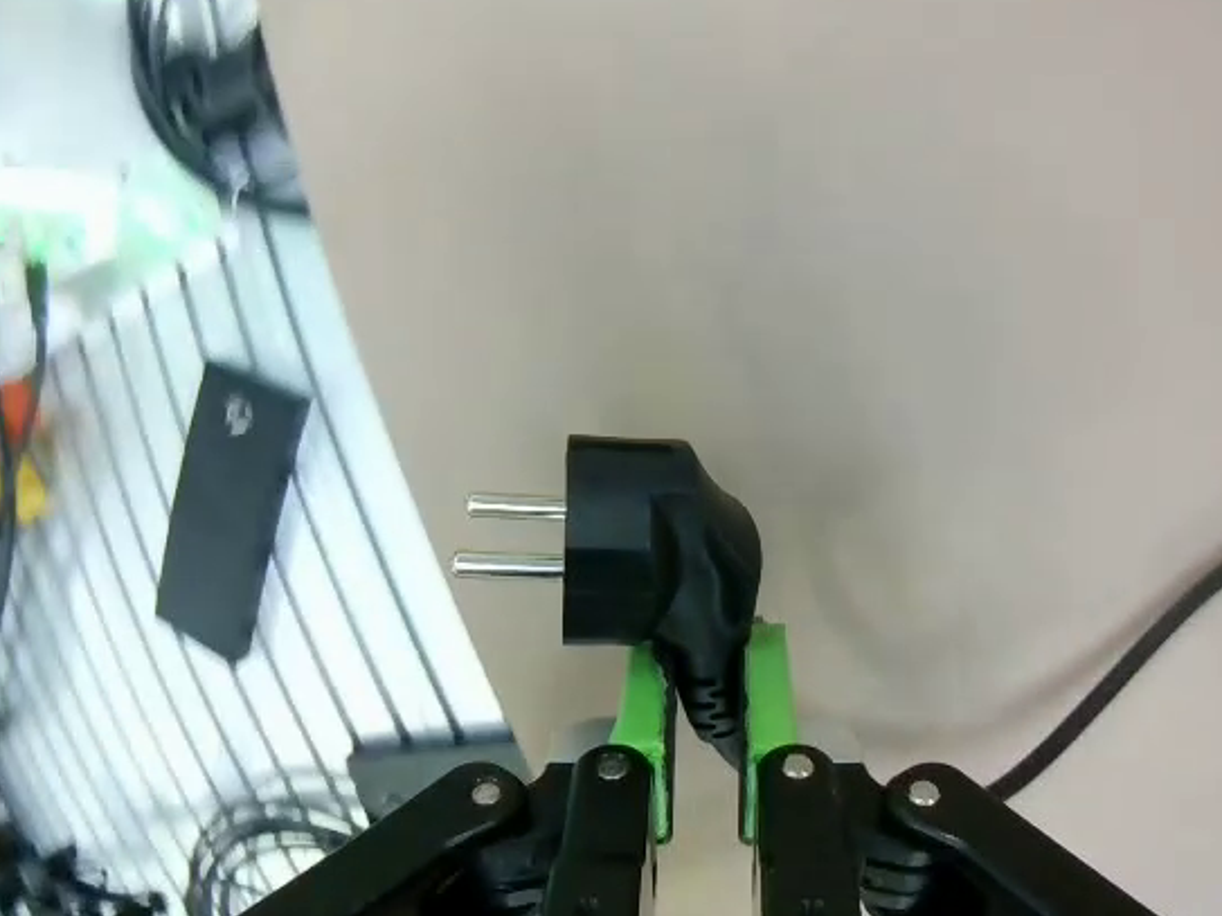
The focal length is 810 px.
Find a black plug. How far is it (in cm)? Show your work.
Location: (658, 570)
Edge pixels: (597, 642), (709, 478)
Apparent span = √((709 − 597)² + (642 − 478)²) = 199 px
Real span ≈ 3.1 cm
Depth = focal length × real span ÷ apparent span = 810 × 3.1 ÷ 199 = 12.6 cm
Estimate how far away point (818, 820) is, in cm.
9.1
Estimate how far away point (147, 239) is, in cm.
35.6
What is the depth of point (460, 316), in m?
0.209
